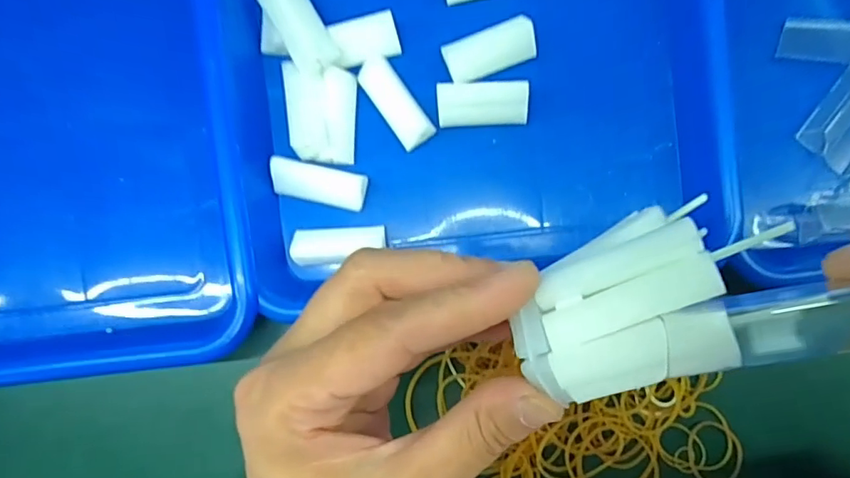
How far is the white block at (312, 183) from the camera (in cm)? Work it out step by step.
Endpoints: (269, 173), (366, 195)
True size ≈ 5.0 cm
Size in the image = √((366 - 269)² + (195 - 173)²) = 99 px
Focal length ≈ 530 px
Distance = focal length · true size / size in the image = 530 · 5.0 / 99 = 26.8 cm
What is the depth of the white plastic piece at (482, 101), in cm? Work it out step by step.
Endpoints: (437, 105), (529, 102)
True size ≈ 4.7 cm
Size in the image = √((529 - 437)² + (105 - 102)²) = 92 px
Distance = focal length · true size / size in the image = 530 · 4.7 / 92 = 27.1 cm
